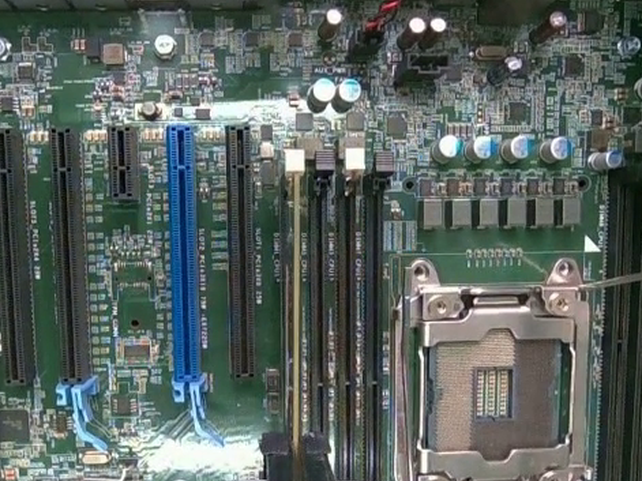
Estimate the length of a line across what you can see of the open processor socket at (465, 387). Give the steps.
Real size ≈ 7.4 cm
Edges: (398, 387), (585, 387)
Size in pixels = 585 - 398 = 187 px
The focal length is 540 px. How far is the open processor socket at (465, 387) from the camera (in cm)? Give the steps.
Distance = focal length * real size / size in pixels = 540 * 7.4 / 187 = 21.4 cm
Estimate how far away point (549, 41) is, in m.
0.198
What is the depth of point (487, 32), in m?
0.196
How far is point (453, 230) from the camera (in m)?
0.201
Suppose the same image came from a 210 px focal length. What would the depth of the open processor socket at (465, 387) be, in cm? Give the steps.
Distance = focal length * real size / size in pixels = 210 * 7.4 / 187 = 8.3 cm
